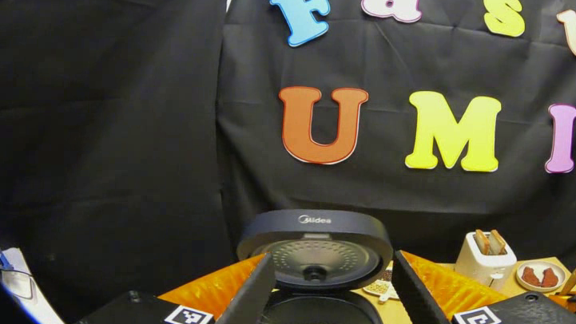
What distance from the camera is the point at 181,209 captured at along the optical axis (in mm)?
879

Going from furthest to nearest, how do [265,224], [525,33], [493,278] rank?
[525,33], [493,278], [265,224]

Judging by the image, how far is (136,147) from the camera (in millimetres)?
720

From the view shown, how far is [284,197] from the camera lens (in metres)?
0.928

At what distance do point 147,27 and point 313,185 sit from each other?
85.2cm

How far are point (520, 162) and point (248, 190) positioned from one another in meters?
1.020

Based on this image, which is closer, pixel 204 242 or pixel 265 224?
pixel 265 224

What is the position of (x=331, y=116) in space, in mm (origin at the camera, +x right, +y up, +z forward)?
(148, 179, 851)

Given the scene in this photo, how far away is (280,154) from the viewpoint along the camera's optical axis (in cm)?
92.1

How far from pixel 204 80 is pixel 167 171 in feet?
1.297

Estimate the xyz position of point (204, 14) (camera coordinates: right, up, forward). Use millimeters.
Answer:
(-354, 616, 787)

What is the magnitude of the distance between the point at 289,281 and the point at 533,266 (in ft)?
2.549

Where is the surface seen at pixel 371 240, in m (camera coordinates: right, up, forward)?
(0.096, -0.110, 0.284)

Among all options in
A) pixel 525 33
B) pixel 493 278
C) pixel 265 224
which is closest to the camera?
pixel 265 224

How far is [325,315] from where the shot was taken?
0.421 meters

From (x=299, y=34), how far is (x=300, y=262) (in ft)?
2.794

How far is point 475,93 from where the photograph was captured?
652mm

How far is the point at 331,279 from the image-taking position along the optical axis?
40.1cm

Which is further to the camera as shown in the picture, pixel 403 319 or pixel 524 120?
pixel 524 120

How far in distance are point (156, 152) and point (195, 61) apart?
15.06 inches

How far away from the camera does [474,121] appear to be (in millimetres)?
667

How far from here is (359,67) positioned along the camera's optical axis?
2.601ft

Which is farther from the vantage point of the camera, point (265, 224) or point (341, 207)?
point (341, 207)
